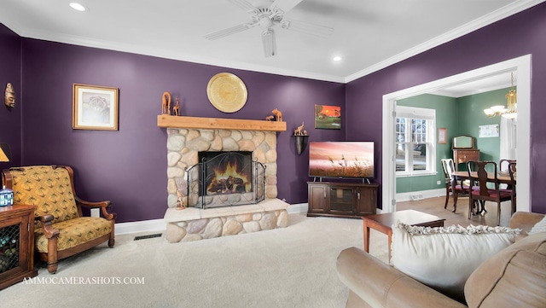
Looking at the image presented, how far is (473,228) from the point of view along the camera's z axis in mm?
1104

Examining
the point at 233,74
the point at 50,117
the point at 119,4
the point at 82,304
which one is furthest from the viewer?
the point at 233,74

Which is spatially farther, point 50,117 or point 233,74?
point 233,74

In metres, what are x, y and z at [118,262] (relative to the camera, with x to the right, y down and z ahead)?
(-1.64, 1.15, 2.52)

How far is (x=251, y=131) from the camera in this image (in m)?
4.12

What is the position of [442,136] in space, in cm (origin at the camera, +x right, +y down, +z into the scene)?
(451, -48, 633)

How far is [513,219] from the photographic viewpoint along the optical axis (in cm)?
211

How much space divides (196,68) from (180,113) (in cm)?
77

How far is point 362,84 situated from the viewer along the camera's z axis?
15.0 ft

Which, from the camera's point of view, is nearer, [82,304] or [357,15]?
[82,304]

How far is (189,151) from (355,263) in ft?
10.2

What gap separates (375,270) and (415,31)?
3.07 metres

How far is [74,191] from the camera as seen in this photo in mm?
3061

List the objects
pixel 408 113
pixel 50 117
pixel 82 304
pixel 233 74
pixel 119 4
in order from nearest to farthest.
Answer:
1. pixel 82 304
2. pixel 119 4
3. pixel 50 117
4. pixel 233 74
5. pixel 408 113

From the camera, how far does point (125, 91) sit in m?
3.41

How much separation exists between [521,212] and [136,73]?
4.71 meters

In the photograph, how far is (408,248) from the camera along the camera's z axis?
106 centimetres

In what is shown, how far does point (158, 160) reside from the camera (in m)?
3.59

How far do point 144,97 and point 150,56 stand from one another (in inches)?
24.3

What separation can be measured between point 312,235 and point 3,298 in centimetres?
306

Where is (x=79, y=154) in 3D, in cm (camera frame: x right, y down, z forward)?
(-261, 1, 321)

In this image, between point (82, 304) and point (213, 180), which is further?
point (213, 180)

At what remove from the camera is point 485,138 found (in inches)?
240
